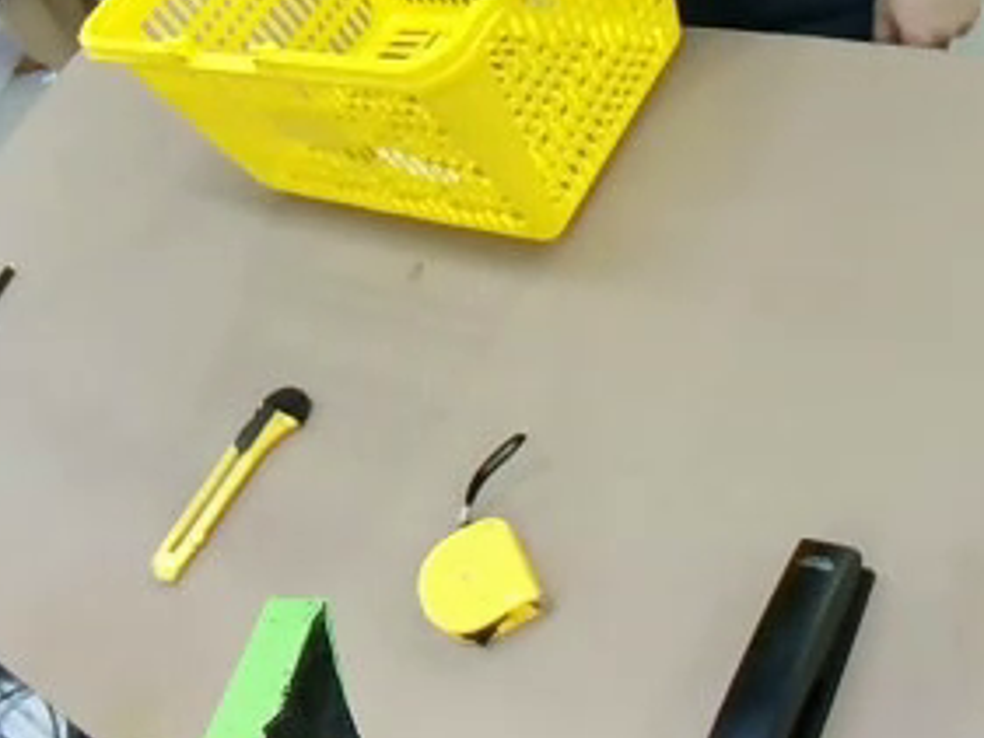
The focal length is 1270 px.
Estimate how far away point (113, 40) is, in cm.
76.3
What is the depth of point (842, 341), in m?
0.667
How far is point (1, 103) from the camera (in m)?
3.179
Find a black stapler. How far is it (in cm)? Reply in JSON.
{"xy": [768, 725], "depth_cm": 50.3}
